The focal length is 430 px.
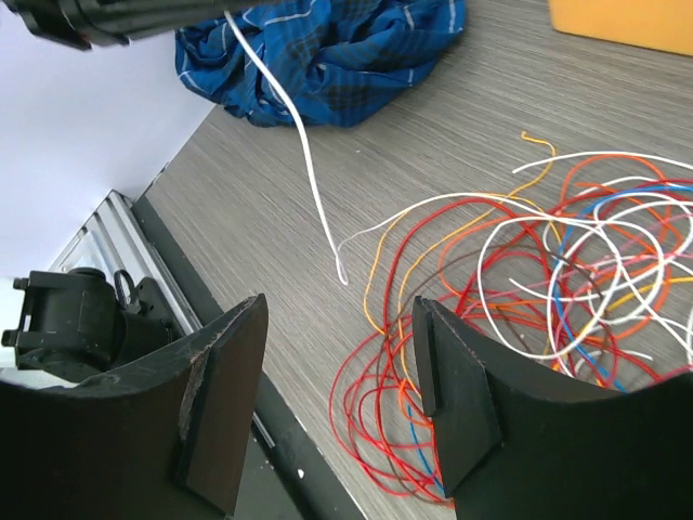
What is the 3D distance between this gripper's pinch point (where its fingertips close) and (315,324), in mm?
235

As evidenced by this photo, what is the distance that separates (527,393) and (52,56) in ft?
2.10

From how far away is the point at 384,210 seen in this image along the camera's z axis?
38.5cm

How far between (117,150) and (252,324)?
597 mm

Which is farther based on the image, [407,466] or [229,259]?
[229,259]

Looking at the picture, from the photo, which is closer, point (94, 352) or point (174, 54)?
point (94, 352)

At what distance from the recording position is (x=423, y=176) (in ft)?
1.24

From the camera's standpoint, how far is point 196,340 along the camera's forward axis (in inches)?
3.96

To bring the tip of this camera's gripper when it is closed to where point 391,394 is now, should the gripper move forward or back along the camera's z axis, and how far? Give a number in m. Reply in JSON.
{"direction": "forward", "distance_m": 0.173}

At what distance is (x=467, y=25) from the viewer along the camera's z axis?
41.2cm

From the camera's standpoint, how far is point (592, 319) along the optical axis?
0.881ft

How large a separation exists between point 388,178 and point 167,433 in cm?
34.9

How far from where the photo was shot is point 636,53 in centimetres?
32.1

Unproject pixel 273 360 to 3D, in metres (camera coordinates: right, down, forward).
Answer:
(-0.068, 0.092, 0.389)

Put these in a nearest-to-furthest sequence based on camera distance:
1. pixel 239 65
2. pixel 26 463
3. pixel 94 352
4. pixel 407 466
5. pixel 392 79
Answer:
pixel 26 463
pixel 407 466
pixel 94 352
pixel 392 79
pixel 239 65

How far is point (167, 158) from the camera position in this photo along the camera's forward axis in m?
0.66

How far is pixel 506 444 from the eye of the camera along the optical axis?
68 millimetres

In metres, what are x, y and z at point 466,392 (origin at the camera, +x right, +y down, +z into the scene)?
(0.025, 0.029, 0.091)

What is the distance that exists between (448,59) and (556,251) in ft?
0.74

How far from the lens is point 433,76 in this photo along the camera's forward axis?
1.347 feet

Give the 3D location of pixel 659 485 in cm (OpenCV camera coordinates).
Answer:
(3.0, 2.1, 4.0)

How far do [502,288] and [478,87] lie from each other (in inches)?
7.52

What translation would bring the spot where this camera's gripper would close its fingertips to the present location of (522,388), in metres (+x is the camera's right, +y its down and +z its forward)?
(0.032, 0.004, -0.079)

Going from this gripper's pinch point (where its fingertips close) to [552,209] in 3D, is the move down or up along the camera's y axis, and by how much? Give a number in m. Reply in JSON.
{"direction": "up", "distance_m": 0.054}

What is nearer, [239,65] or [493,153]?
[493,153]

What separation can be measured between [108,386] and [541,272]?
289mm

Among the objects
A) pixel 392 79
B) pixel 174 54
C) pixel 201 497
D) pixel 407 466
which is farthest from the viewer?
pixel 174 54
